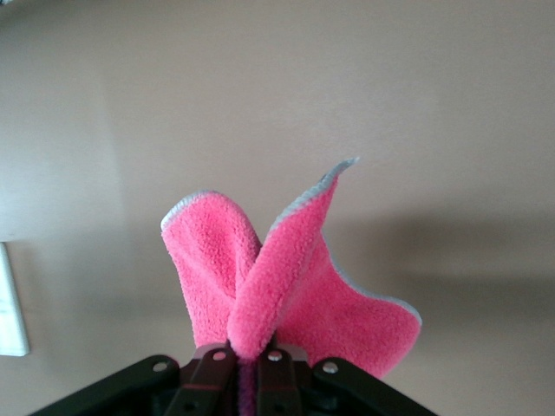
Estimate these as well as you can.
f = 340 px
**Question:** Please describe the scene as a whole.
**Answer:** A black gripper with visible screws reaches in from the bottom of the view and pinches a fuzzy pink cloth, whose folds fan out above the jaws. Behind it is a plain, beige-grey surface with soft shadows. Part of a pale, flat object is visible at the left edge.

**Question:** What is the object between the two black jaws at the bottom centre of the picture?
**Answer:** A pink cloth

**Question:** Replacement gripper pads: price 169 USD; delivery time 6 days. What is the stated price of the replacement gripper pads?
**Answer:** 169 USD

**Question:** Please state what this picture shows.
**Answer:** The picture shows a pink cloth with light grey-blue edging held between the black jaws of a gripper, in front of a plain, pale surface.

**Question:** Which sits closer to the camera, the point at column 105, row 171 or the towel @ column 286, row 277, in this frame?
**Answer:** The towel @ column 286, row 277

